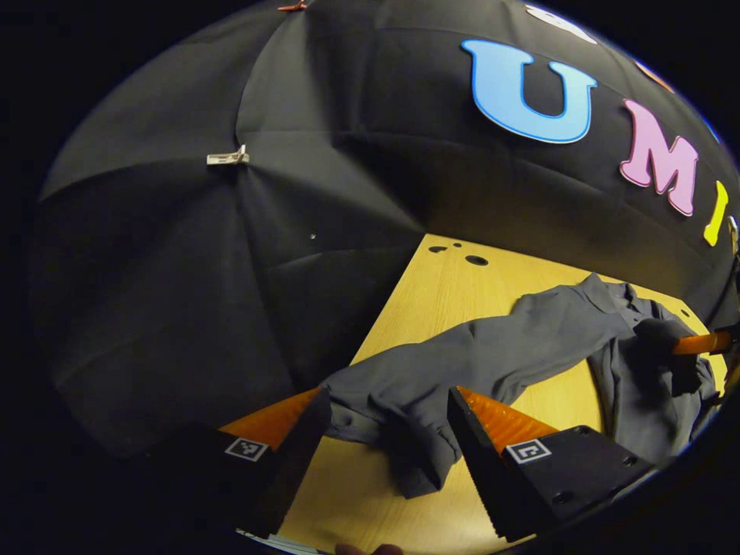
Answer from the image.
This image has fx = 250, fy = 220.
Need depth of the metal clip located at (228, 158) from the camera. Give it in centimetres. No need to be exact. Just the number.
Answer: 36
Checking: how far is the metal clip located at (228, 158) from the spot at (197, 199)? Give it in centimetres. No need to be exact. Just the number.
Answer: 11
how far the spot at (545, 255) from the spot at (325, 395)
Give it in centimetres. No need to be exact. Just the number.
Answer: 65
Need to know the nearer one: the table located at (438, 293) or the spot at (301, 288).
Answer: table located at (438, 293)
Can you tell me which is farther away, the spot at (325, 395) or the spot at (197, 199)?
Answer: spot at (197, 199)
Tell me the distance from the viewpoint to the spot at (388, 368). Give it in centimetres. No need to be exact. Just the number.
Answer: 22
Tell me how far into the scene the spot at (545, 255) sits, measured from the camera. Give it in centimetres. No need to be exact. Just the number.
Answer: 53
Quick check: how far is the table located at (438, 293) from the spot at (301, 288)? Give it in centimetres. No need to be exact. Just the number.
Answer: 33
